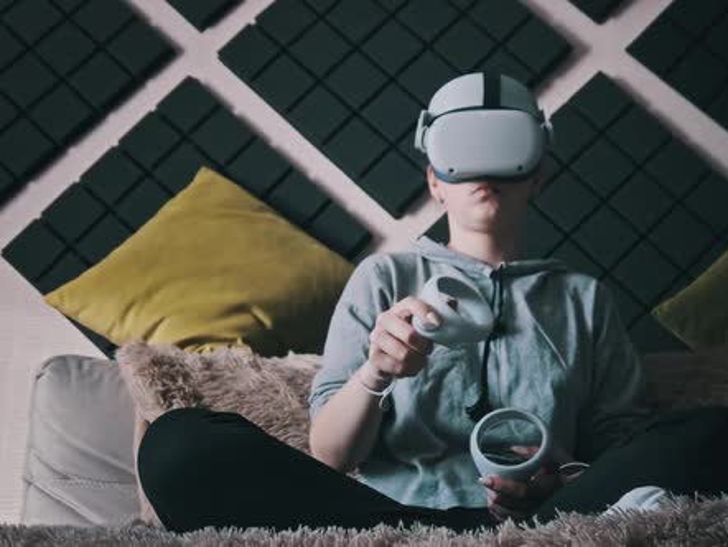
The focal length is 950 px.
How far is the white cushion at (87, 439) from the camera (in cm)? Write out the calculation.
Edge pixels: (80, 355), (80, 526)
Physical size ~ 31.8 cm
Size in the image = 526 - 355 = 171 px
Distance from the camera = focal length * physical size / size in the image = 950 * 31.8 / 171 = 176.7 cm
